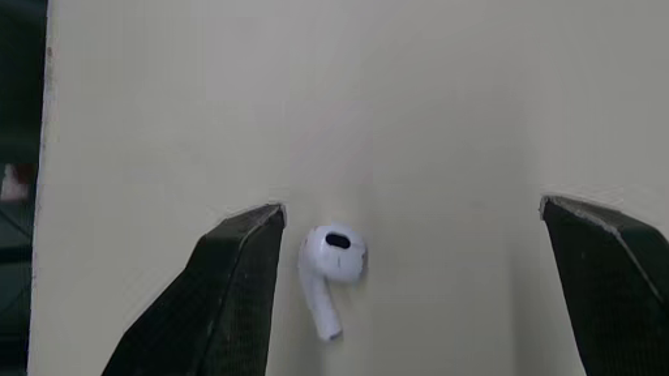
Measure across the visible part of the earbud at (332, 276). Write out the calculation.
Actual span ≈ 3.0 cm
Edges: (332, 225), (332, 340)
Apparent span = 340 − 225 = 115 px
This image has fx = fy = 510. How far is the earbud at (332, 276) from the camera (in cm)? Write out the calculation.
Distance from the camera = focal length × actual span ÷ apparent span = 510 × 3.0 ÷ 115 = 13.3 cm
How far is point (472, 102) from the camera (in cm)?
14.6
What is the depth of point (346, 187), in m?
0.140
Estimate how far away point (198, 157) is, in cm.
13.8
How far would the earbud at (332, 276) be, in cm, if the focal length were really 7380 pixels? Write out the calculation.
Distance from the camera = focal length × actual span ÷ apparent span = 7380 × 3.0 ÷ 115 = 192.5 cm
